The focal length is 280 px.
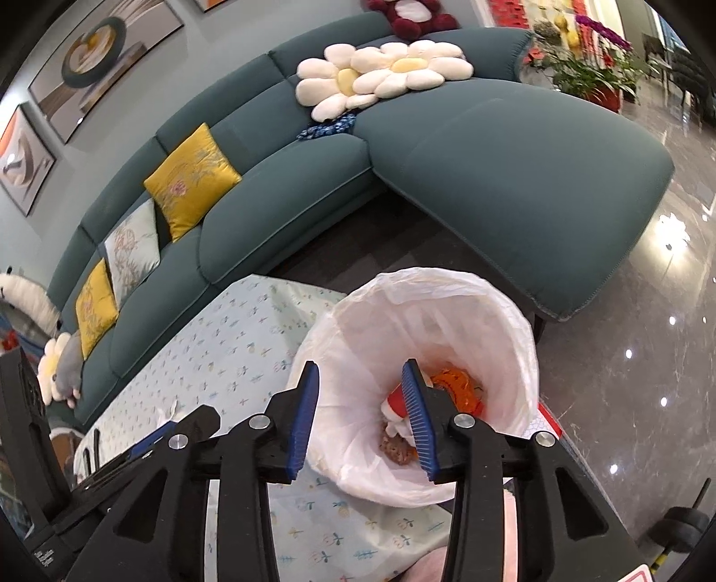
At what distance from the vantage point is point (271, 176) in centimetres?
88.0

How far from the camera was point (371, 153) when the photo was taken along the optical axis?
79.4cm

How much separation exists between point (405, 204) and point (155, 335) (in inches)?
45.04

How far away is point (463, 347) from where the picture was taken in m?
0.362

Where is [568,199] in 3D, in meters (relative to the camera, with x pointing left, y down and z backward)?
(-0.362, -0.176, -0.356)

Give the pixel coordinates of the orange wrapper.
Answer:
[456, 385]

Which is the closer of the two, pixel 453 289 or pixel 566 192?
pixel 453 289

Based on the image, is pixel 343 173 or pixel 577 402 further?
pixel 343 173

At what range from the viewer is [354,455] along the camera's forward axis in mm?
259

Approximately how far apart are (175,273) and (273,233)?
43.0 cm

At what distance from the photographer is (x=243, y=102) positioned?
1023 millimetres

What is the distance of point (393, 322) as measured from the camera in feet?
1.215

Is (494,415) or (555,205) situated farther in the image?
(555,205)

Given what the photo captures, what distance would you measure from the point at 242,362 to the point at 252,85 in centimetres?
134.7

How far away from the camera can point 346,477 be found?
0.219 meters

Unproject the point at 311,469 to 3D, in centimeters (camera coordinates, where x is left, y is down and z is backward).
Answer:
(5.2, 18.4, -26.1)

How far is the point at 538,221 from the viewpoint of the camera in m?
0.377

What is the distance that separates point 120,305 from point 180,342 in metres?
0.929

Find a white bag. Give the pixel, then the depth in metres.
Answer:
(447, 296), 0.297 metres
